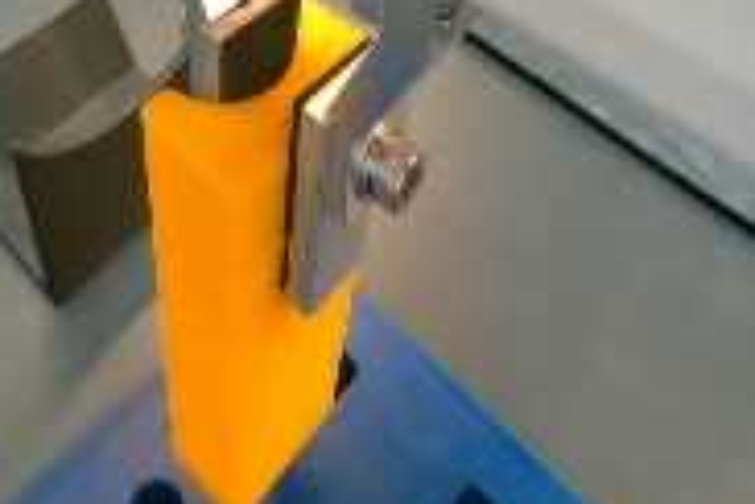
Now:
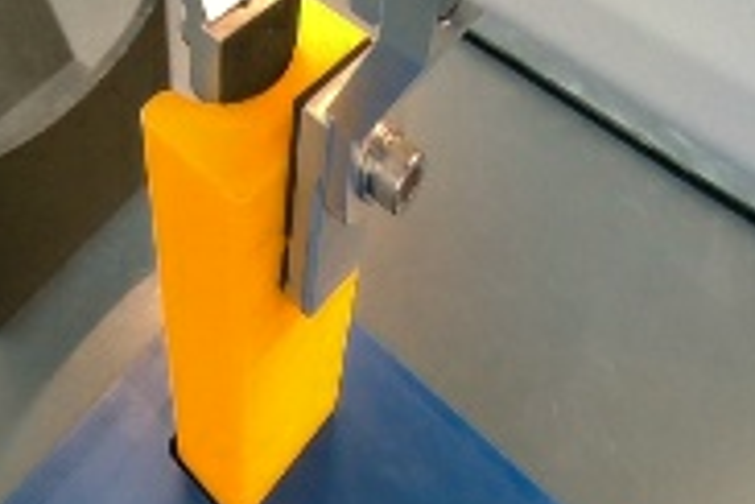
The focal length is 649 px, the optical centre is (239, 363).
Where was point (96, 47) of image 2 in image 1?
[157, 56]
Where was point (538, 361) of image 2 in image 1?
[553, 361]
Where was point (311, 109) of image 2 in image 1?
moved
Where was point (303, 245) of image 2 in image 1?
moved
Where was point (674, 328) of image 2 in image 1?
[685, 339]
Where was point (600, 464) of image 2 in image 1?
[606, 458]
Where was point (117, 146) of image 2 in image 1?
hidden
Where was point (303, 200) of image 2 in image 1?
moved
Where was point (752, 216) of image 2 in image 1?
out of view
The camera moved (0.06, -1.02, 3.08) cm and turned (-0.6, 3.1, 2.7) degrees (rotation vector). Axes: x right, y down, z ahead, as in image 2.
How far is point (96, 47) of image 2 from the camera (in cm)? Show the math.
Same point in image 1: (157, 56)
Lens distortion: small, but non-square pixels can throw off triangulation
Estimated depth ~ 37.2 cm
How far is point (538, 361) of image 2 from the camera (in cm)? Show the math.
Same point in image 1: (553, 361)
Lens distortion: small
With the camera's turn undone = (553, 361) rotated by (0.6, -3.1, -2.7) degrees = (510, 341)
Shift in x = 510 - 538 = -28 px
Pixels from centre = 510 - 239 = 271 px
Depth = (focal length * move right - pixels from centre * move ahead) / shift = (649 * 0.06 - 271 * 3.08) / (-28) = (38.94 - 834.68) / (-28) = -795.74 / (-28) = 28.4 cm
